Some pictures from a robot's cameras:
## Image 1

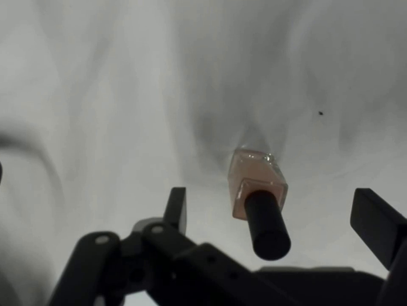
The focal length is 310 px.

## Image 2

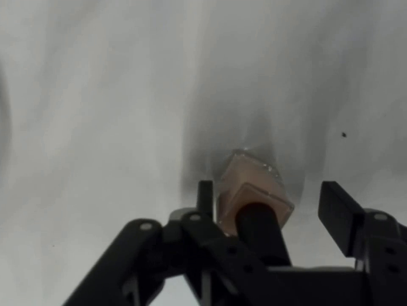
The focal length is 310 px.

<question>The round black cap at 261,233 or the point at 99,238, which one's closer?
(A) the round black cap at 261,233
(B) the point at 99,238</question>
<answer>(A) the round black cap at 261,233</answer>
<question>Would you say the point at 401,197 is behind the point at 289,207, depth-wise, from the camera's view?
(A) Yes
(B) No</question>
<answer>(A) Yes</answer>
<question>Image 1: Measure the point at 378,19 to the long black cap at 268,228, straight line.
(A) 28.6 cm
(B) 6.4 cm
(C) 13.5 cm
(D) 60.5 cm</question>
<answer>(C) 13.5 cm</answer>
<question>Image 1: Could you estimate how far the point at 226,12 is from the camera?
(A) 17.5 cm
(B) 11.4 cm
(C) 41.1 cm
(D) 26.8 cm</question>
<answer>(A) 17.5 cm</answer>
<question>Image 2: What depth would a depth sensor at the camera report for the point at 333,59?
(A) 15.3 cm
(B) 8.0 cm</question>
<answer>(A) 15.3 cm</answer>
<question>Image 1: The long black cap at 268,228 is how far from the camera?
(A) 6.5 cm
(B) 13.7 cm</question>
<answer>(B) 13.7 cm</answer>
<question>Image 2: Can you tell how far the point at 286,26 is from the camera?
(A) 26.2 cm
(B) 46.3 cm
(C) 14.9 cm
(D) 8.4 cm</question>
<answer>(C) 14.9 cm</answer>
